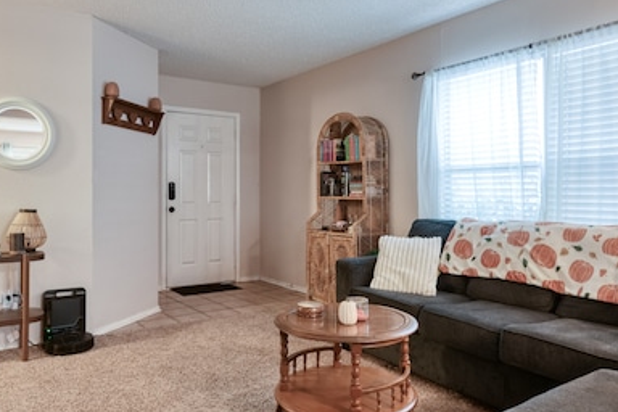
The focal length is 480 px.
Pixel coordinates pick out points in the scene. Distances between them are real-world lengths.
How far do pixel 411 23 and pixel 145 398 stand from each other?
3219mm

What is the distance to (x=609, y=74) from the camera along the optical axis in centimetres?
267

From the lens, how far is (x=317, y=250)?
14.8 feet

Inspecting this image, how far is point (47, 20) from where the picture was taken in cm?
359

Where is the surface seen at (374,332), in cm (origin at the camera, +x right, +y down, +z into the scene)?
(28, 53, 203)

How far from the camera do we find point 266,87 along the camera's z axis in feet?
19.9

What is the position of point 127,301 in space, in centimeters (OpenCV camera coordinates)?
(-153, 81, 419)

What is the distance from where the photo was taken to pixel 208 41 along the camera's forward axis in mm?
4242

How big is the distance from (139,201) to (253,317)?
1.43m

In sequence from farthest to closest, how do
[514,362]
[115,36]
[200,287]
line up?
1. [200,287]
2. [115,36]
3. [514,362]

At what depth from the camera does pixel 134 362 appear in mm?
3218

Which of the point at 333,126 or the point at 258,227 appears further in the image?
the point at 258,227

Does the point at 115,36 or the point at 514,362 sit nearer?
the point at 514,362

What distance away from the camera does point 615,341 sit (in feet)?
6.64

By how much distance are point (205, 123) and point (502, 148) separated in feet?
12.0

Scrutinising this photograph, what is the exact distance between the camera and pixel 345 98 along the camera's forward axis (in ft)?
15.8

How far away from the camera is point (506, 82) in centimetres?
323

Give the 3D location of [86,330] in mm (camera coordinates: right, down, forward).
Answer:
(-1648, 923, 3691)

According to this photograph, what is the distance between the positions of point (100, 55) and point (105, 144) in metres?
0.69

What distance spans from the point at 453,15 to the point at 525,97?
0.95 m

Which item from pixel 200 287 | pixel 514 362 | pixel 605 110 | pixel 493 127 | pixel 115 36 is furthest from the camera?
pixel 200 287

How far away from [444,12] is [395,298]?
2169 millimetres

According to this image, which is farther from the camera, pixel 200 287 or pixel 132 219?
pixel 200 287
